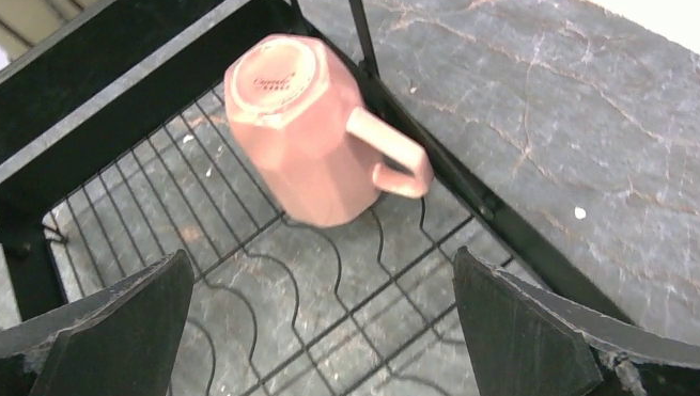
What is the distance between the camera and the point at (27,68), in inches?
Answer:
4.3
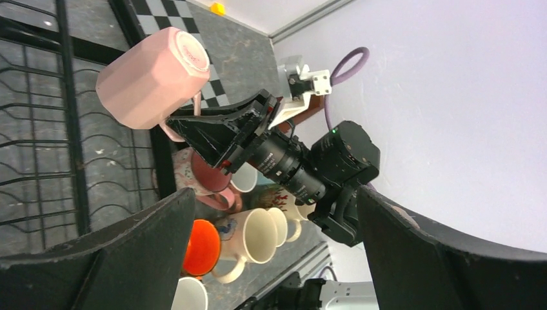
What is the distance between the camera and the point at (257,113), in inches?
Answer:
11.7
